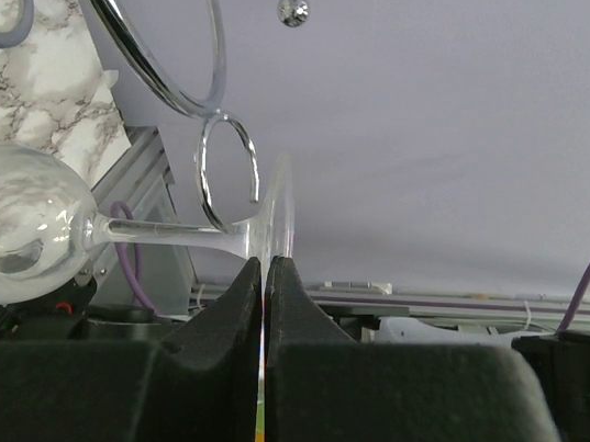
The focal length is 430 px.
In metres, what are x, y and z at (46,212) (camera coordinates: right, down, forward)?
(-0.094, -0.003, 0.161)

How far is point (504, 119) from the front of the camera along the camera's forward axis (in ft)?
1.560

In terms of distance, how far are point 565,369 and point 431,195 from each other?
0.900ft

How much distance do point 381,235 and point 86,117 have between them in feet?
1.315

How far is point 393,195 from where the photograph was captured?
0.565 metres

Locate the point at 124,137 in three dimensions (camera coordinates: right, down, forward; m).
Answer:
(-0.202, -0.099, 0.505)

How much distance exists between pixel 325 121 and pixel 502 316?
0.389 meters

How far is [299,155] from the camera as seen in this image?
1.795 ft

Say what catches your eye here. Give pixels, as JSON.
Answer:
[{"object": "wine glass rack", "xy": [221, 58]}]

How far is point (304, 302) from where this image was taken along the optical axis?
100 millimetres

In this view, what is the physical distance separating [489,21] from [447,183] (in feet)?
0.635

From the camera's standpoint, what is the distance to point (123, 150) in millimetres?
507

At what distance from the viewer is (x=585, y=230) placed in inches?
21.90

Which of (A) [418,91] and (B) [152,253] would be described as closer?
(A) [418,91]

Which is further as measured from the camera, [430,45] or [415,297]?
[415,297]

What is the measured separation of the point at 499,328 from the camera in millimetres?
628

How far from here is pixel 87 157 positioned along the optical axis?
1.446 feet

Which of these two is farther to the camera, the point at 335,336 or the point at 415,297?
the point at 415,297
